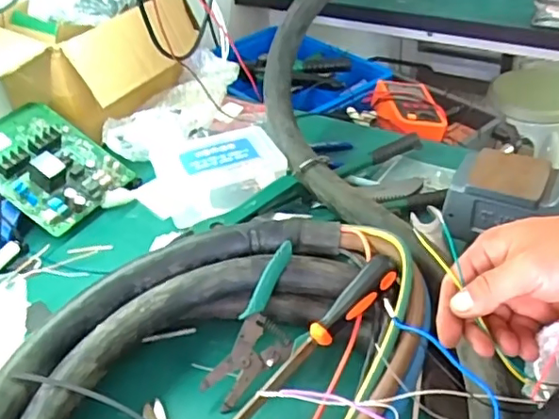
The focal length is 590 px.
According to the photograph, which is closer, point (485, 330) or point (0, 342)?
point (485, 330)

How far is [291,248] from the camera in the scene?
62.4 centimetres

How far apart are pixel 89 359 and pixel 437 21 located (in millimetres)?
1047

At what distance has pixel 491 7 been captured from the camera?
4.425 feet

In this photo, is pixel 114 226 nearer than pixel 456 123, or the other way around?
pixel 114 226

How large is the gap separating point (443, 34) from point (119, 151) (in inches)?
31.99

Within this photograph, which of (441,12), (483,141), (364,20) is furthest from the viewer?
(364,20)

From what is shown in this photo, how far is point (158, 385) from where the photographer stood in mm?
620

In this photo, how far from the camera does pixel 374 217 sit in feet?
2.310

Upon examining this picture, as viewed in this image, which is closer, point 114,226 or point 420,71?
point 114,226

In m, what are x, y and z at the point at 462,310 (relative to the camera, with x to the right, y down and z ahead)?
(0.120, 0.066, 0.384)

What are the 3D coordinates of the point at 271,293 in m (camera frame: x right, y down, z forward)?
(-0.008, 0.089, 0.629)

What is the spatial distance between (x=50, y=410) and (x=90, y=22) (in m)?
0.664

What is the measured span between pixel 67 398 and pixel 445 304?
1.172 ft

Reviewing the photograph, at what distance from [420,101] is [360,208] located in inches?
19.47

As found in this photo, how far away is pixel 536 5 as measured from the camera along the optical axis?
49.66 inches

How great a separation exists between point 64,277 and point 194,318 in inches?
7.69

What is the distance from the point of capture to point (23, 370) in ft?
1.809

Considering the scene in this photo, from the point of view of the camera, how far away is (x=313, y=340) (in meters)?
0.559

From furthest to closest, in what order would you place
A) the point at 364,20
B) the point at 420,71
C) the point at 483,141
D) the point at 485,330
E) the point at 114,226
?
the point at 420,71 > the point at 364,20 > the point at 483,141 > the point at 114,226 > the point at 485,330

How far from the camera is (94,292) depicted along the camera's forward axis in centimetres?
60.8

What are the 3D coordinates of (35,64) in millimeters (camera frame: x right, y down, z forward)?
(-378, -225, 941)

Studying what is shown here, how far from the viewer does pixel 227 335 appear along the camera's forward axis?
65.3 cm
